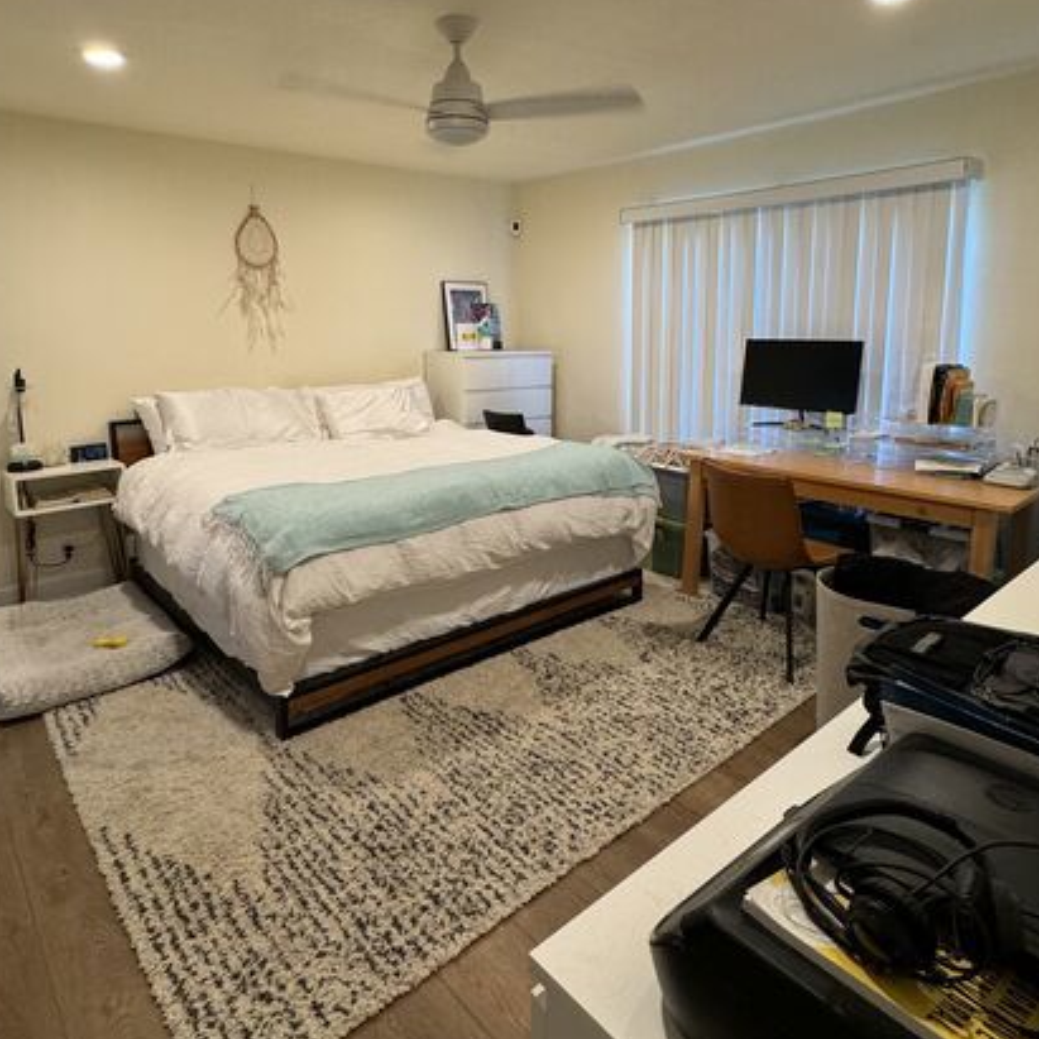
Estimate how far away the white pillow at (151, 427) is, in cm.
373.4
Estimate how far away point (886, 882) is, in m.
0.580
